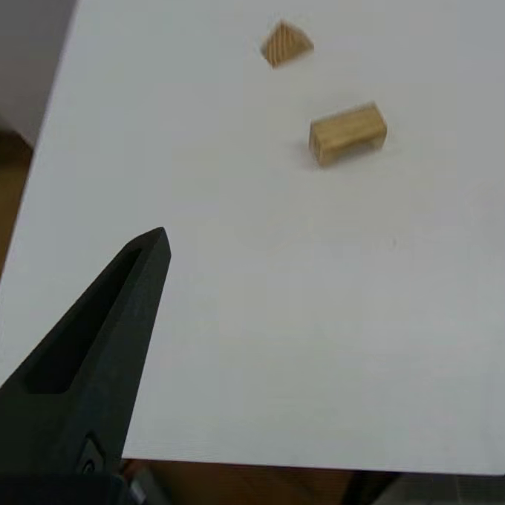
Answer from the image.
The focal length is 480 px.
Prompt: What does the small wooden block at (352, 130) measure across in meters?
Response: 0.03

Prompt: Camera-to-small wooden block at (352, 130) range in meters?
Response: 0.40

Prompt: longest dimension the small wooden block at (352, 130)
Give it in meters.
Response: 0.07

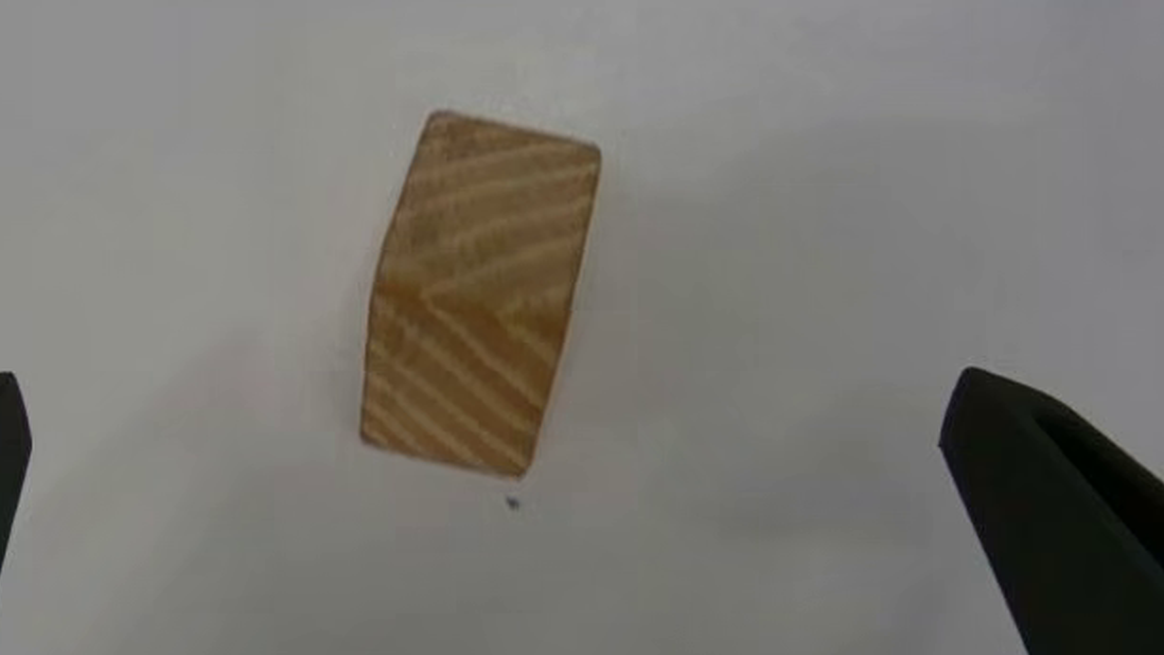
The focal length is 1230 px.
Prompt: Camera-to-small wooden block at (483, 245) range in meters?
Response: 0.16

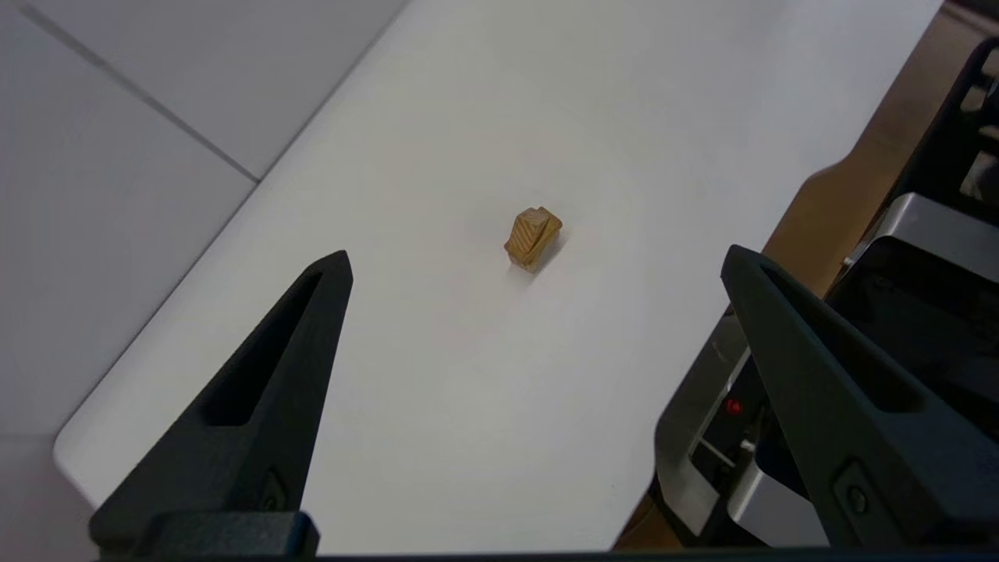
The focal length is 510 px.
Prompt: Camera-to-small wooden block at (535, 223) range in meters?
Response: 0.52

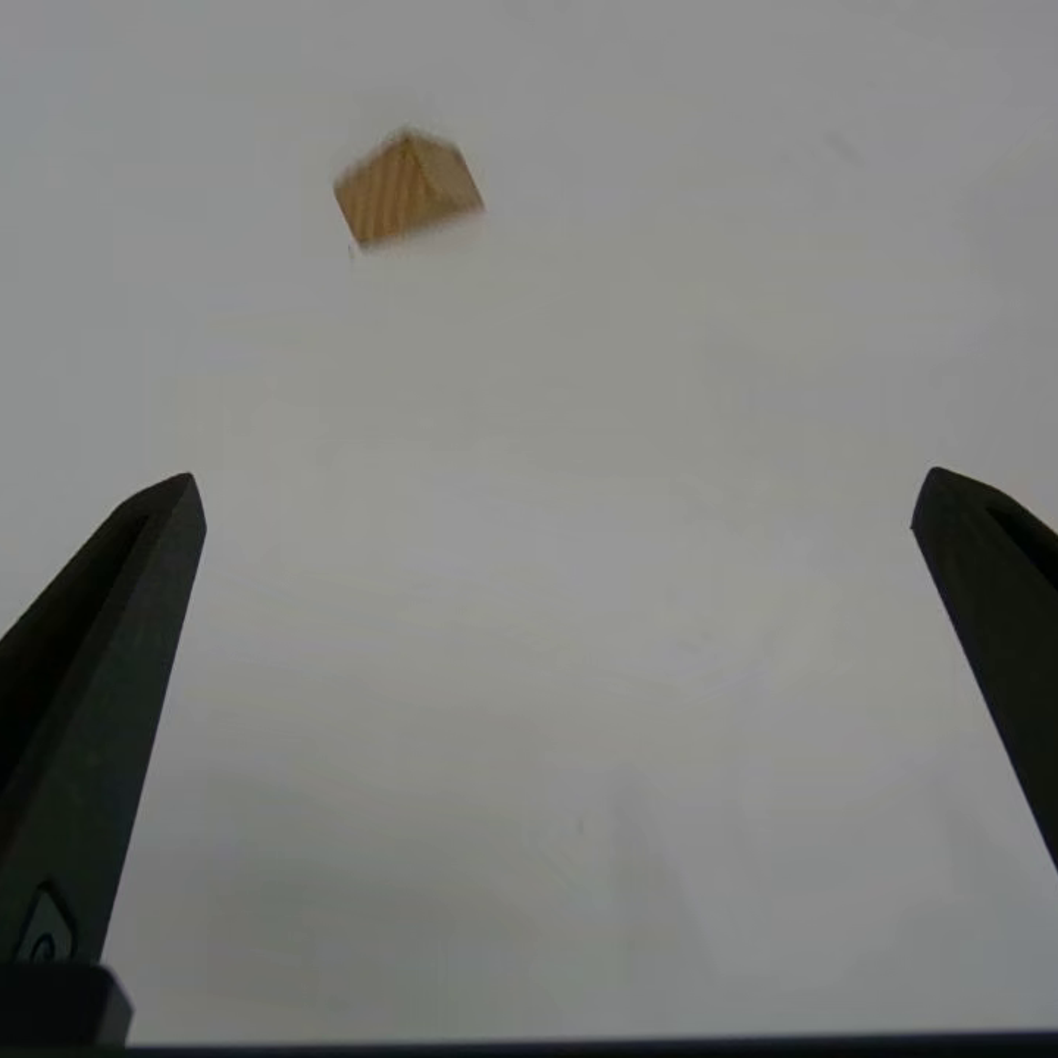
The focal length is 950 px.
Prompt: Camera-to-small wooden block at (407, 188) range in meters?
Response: 0.31

